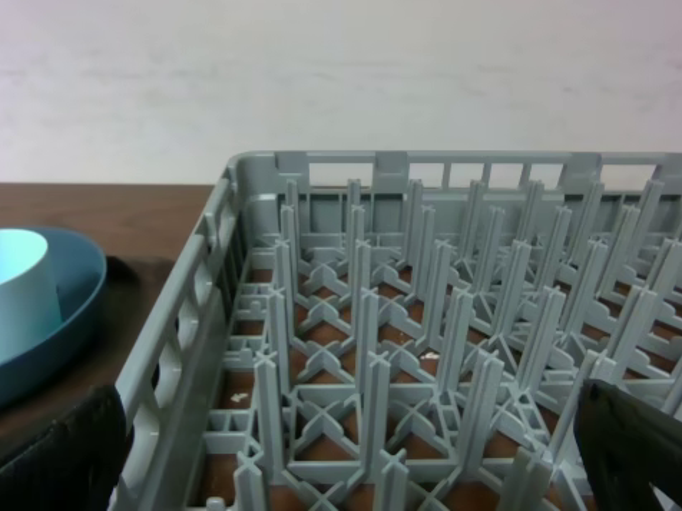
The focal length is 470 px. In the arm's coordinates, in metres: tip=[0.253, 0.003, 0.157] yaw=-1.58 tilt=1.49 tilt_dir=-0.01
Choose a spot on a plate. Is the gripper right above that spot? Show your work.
Plate: at (73, 332)
Spot straight below the gripper: below the image
Gap right in the image ≈ -0.179 m
Gap up in the image ≈ 0.172 m
Image right, in the arm's axes = (cos(yaw), sin(yaw)) = (cos(-1.58), sin(-1.58)) = (-0.009, -1.000)
Image up, in the arm's axes = (-sin(yaw), cos(yaw)) = (1.000, -0.009)
Move = gap right × image right + gap up × image up = -0.179 × (-0.009, -1.000) + 0.172 × (1.000, -0.009) = (0.174, 0.177) m
New position = tip + move = (0.253, 0.003) + (0.174, 0.177) = (0.427, 0.180) m
Length of the move = √(0.174² + 0.177²) = 0.248 m
Lined up (within 0.02 m)? 0.248 ≥ 0.02, so no
